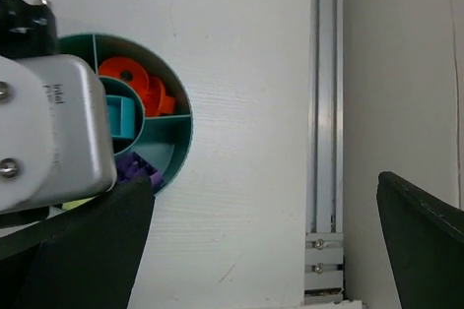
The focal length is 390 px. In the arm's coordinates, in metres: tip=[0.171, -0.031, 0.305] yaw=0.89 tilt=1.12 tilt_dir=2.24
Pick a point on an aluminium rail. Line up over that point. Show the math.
Aluminium rail: at (325, 70)
Where the gripper would land: (158, 199)
Gap right in the picture: about 0.212 m
Gap up in the picture: about 0.175 m
Picture right, in the arm's axes = (cos(yaw), sin(yaw)) = (cos(0.89), sin(0.89)) = (0.629, 0.777)
Picture up, in the arm's axes = (-sin(yaw), cos(yaw)) = (-0.777, 0.629)
Move = gap right * picture right + gap up * picture up = 0.212 * (0.629, 0.777) + 0.175 * (-0.777, 0.629) = (-0.003, 0.275) m
Target = tip + move = (0.171, -0.031) + (-0.003, 0.275) = (0.168, 0.244) m
Distance to move = sqrt((-0.003)^2 + 0.275^2) = 0.275 m
Lined up already (within 0.02 m)? 0.275 >= 0.02, so no
